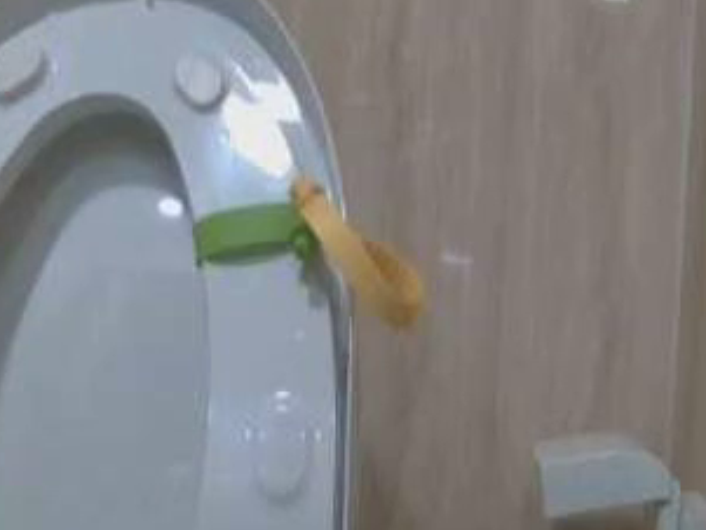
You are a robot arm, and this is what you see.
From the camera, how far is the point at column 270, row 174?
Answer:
It's 516 mm away.
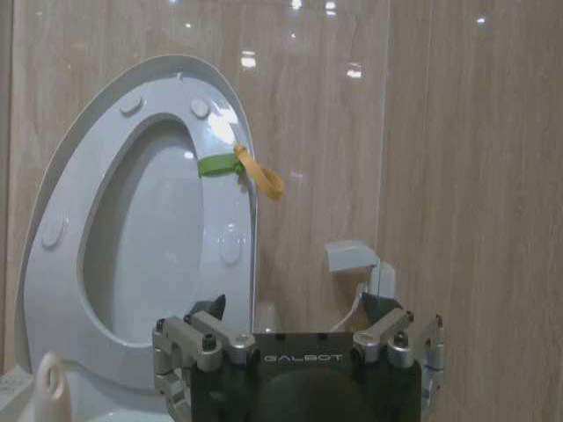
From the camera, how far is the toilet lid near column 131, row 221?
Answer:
It's 521 mm away.
